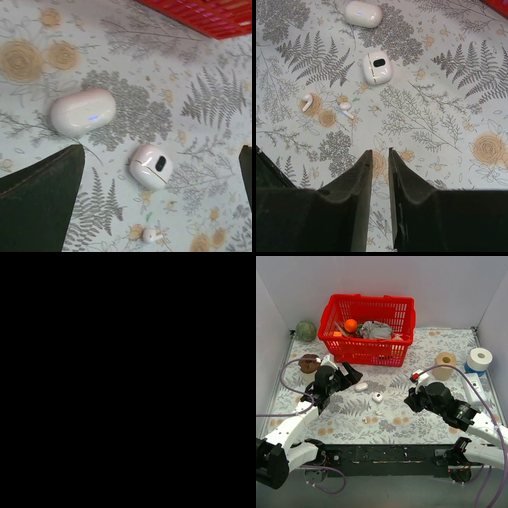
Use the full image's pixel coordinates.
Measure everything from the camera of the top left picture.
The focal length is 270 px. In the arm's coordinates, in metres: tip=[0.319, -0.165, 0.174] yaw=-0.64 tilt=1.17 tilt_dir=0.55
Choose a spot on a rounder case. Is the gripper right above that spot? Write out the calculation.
Rounder case: at (150, 165)
Where the gripper would land: (59, 154)
Offset right in the image: about 0.093 m
Offset up in the image: about -0.012 m
Image right, in the arm's axes = (cos(yaw), sin(yaw)) = (cos(-0.64), sin(-0.64)) = (0.802, -0.597)
Image up, in the arm's axes = (-sin(yaw), cos(yaw)) = (0.597, 0.802)
Move = offset right * image right + offset up * image up = 0.093 * (0.802, -0.597) + (-0.012) * (0.597, 0.802) = (0.067, -0.065) m
Goal = tip + move = (0.319, -0.165) + (0.067, -0.065) = (0.386, -0.230) m
Distance to move = sqrt(0.067^2 + (-0.065)^2) = 0.093 m
Lined up (within 0.02 m)? 0.093 >= 0.02, so no
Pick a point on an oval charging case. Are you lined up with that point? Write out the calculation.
Oval charging case: at (82, 112)
Where the gripper would land: (59, 154)
Offset right in the image: about 0.009 m
Offset up in the image: about 0.039 m
Image right, in the arm's axes = (cos(yaw), sin(yaw)) = (cos(-0.64), sin(-0.64)) = (0.802, -0.597)
Image up, in the arm's axes = (-sin(yaw), cos(yaw)) = (0.597, 0.802)
Move = offset right * image right + offset up * image up = 0.009 * (0.802, -0.597) + 0.039 * (0.597, 0.802) = (0.031, 0.026) m
Goal = tip + move = (0.319, -0.165) + (0.031, 0.026) = (0.350, -0.139) m
Distance to move = sqrt(0.031^2 + 0.026^2) = 0.040 m
Lined up (within 0.02 m)? 0.040 >= 0.02, so no
